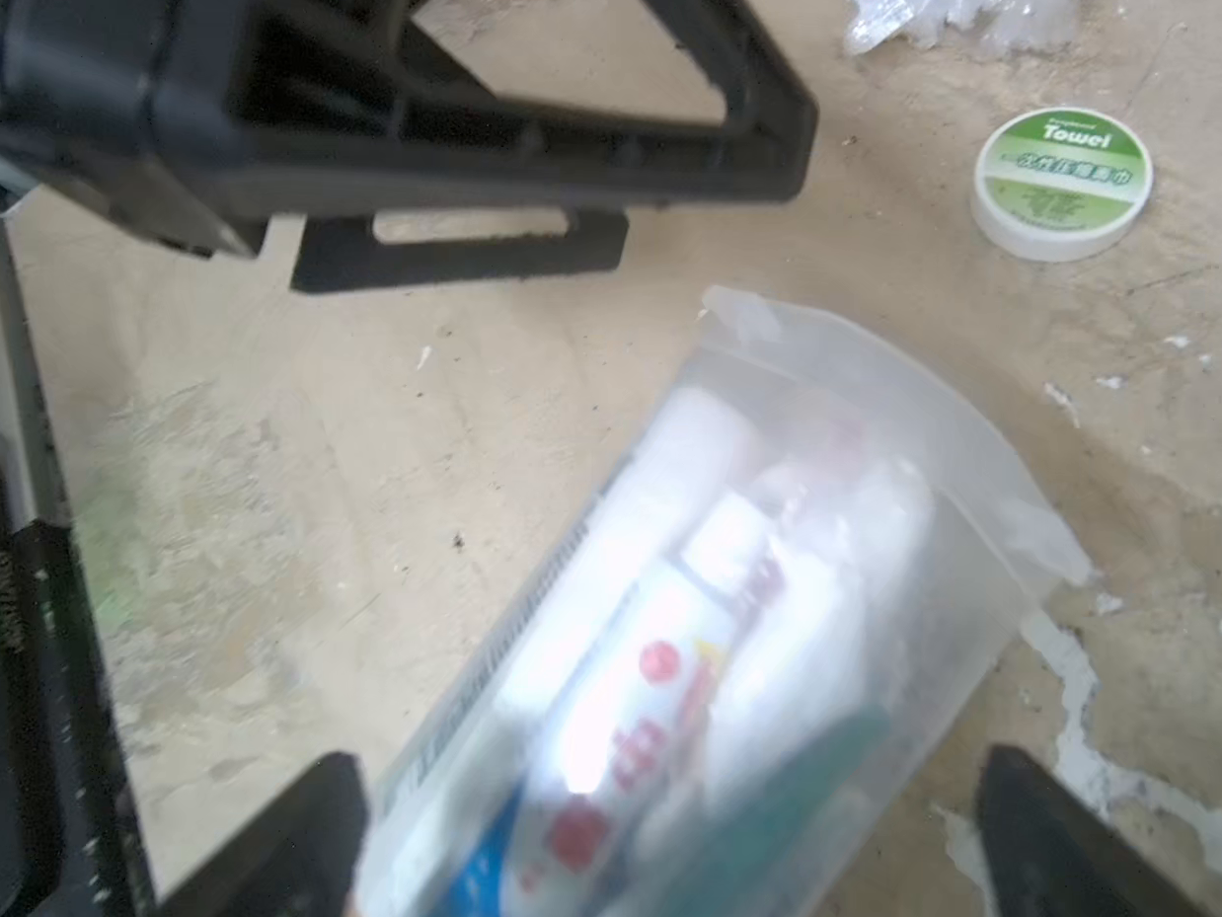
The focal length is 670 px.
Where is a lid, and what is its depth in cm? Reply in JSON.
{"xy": [1061, 171], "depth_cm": 19.2}
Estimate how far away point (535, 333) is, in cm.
23.3
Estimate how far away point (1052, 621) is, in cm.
15.6
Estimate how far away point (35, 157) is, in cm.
6.7
